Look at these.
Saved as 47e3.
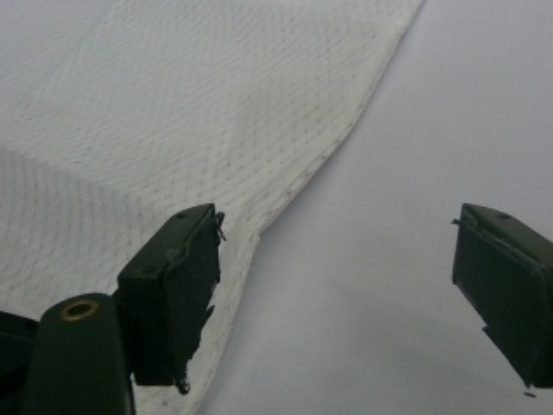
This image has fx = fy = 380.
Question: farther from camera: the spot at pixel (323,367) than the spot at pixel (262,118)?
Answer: no

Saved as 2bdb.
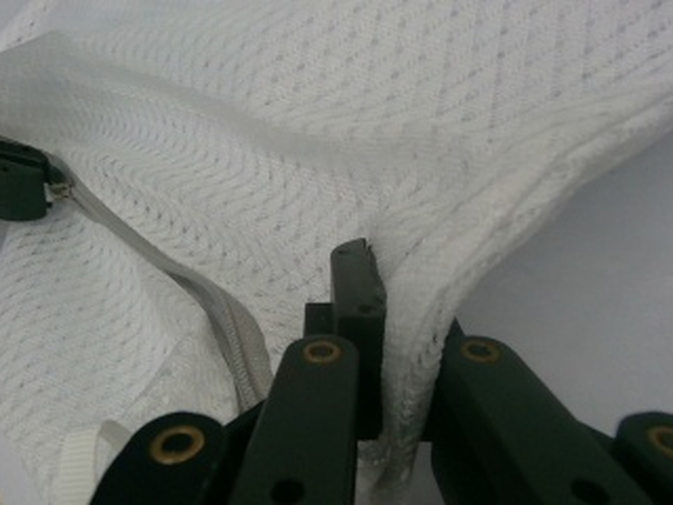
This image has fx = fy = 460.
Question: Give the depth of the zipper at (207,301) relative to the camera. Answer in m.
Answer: 0.155 m

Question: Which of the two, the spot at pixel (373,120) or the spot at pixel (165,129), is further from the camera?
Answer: the spot at pixel (165,129)

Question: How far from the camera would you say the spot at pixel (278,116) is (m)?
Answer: 0.166 m

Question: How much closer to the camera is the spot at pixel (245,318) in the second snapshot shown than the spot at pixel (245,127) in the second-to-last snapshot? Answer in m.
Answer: 0.062 m

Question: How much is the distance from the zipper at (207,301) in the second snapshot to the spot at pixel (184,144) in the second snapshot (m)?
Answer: 0.073 m

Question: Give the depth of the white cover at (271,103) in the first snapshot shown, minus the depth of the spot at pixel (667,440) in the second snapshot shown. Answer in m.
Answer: 0.154 m

